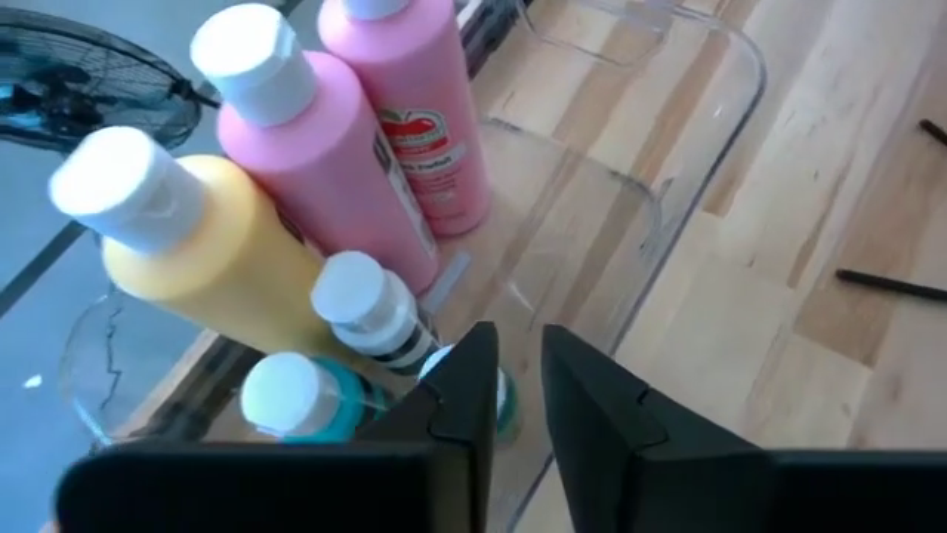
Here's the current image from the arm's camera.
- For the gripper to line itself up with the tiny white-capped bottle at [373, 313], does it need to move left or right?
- Left
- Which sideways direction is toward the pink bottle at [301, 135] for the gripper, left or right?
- Left
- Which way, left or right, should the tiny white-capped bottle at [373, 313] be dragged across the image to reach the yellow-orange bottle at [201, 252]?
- Left
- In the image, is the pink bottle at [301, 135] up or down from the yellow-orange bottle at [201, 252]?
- Up
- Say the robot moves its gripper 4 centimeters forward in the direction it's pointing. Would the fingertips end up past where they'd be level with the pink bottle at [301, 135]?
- No
